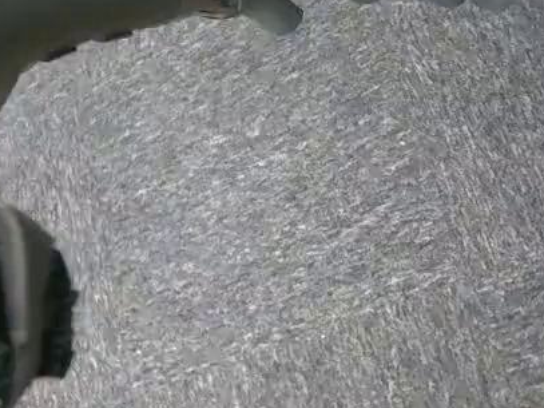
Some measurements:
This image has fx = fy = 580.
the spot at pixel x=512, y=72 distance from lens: 59.5 centimetres
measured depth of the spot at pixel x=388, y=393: 60.6 centimetres
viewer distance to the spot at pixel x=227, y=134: 78.0 centimetres
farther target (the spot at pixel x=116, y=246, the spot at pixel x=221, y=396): The spot at pixel x=116, y=246
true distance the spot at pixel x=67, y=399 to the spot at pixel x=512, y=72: 72.2 centimetres
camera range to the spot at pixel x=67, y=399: 85.0 centimetres
